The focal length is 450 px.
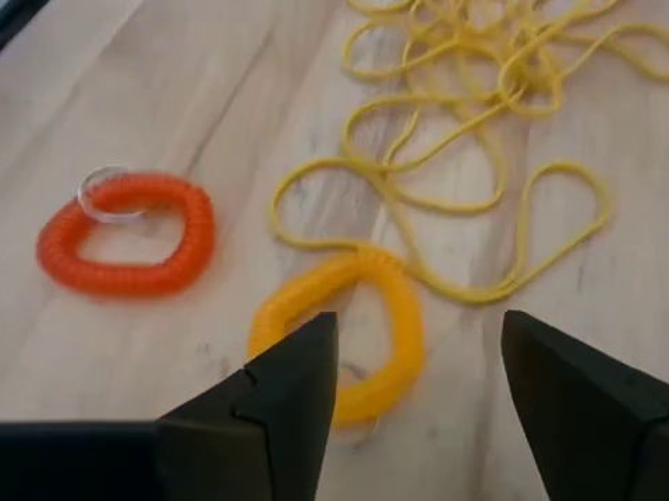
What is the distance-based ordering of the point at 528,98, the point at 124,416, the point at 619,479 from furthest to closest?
the point at 528,98, the point at 124,416, the point at 619,479

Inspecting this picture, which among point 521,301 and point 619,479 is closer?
point 619,479

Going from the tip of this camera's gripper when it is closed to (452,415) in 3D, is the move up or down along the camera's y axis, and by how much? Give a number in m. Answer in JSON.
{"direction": "down", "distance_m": 0.027}

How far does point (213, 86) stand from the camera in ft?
0.624

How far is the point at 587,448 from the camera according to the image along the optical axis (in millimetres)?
66

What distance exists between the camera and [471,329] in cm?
13.3

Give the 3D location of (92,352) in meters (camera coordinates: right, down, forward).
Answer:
(-0.071, 0.031, 0.140)

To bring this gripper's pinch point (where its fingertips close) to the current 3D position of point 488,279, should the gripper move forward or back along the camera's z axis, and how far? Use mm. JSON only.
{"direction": "forward", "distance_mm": 32}

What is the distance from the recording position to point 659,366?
0.401ft

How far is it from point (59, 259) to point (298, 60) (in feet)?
0.390

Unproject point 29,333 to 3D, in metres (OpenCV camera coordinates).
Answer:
(-0.092, 0.025, 0.145)

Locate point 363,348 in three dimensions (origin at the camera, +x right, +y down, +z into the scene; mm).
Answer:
(9, 29, 133)

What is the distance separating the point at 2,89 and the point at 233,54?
0.095 m

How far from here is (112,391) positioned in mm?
134

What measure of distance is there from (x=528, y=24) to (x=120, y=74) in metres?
0.178

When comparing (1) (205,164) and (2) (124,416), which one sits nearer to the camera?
(2) (124,416)

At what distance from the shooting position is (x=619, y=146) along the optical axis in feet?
0.526

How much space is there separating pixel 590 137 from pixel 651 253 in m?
0.051

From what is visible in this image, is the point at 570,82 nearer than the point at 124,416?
No

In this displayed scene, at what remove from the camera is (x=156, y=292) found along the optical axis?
145mm

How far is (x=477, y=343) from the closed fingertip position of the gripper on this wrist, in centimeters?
3.3

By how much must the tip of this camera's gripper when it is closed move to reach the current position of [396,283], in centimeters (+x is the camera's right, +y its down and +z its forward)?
(-0.1, -0.9, 3.0)

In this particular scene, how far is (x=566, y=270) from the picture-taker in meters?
0.139

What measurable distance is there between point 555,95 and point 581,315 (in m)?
0.091

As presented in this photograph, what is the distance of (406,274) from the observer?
0.465 feet

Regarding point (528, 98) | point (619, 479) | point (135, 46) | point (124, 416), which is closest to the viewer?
point (619, 479)

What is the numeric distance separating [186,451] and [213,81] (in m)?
0.178
